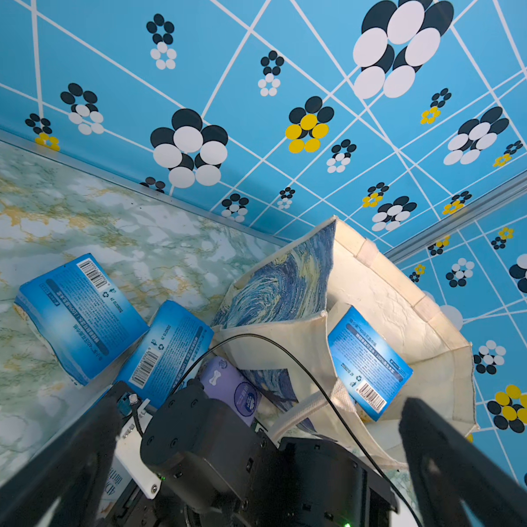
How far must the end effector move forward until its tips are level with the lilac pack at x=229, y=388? 9.9 inches.
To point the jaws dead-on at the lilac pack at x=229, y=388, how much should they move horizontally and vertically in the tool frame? 1.5 inches to the left, 11.8 inches down.
